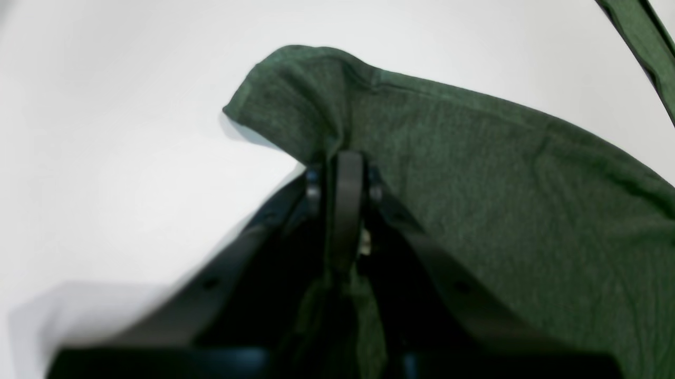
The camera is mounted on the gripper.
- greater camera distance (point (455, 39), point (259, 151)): Point (455, 39).
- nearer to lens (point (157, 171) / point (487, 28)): Point (157, 171).
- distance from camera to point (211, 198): 116 millimetres.
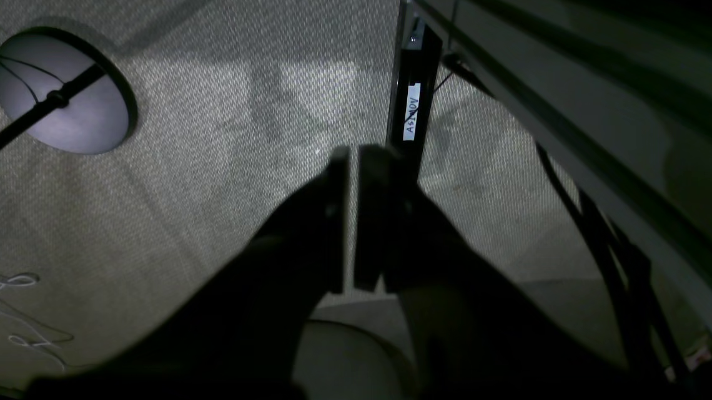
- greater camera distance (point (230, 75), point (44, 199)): Point (44, 199).
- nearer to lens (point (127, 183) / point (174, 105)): Point (174, 105).
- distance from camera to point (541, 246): 806 millimetres.
